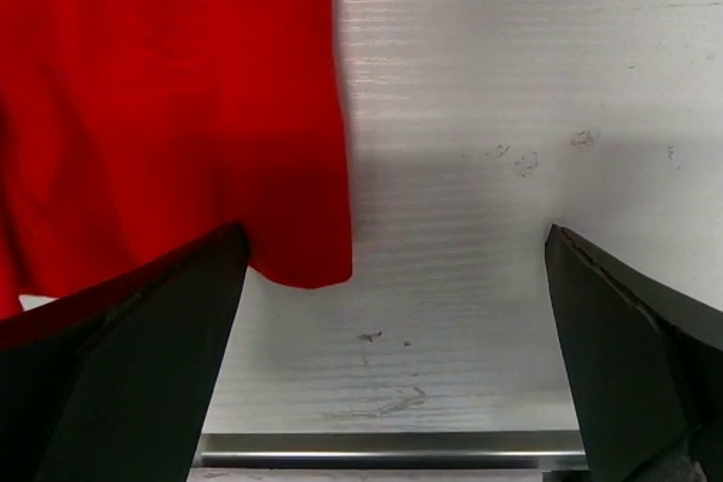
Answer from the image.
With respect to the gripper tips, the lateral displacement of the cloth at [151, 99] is 56mm to the left.
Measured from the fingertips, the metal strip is 99mm away.
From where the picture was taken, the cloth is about 130mm away.
